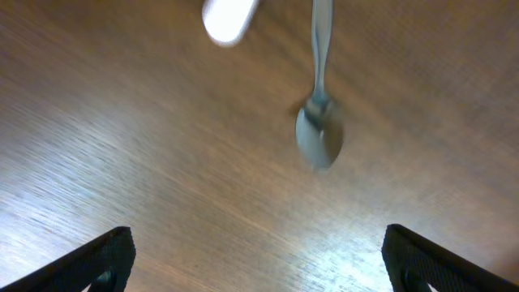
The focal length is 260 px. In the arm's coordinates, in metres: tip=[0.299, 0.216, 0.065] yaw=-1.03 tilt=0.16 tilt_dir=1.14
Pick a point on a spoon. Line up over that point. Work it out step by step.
Spoon: at (319, 135)
Going straight down, the gripper lands at: (270, 161)
Offset right in the picture ≈ 0.030 m
Offset up in the picture ≈ 0.018 m
Picture right, in the arm's axes = (cos(yaw), sin(yaw)) = (cos(-1.03), sin(-1.03)) = (0.515, -0.857)
Picture up, in the arm's axes = (-sin(yaw), cos(yaw)) = (0.857, 0.515)
Move = offset right · picture right + offset up · picture up = 0.030 · (0.515, -0.857) + 0.018 · (0.857, 0.515) = (0.031, -0.016) m
New position = tip + move = (0.299, 0.216) + (0.031, -0.016) = (0.330, 0.200) m
Length of the move = √(0.031² + (-0.016)²) = 0.035 m
Lined up before the move (within 0.02 m)? 0.035 ≥ 0.02, so no
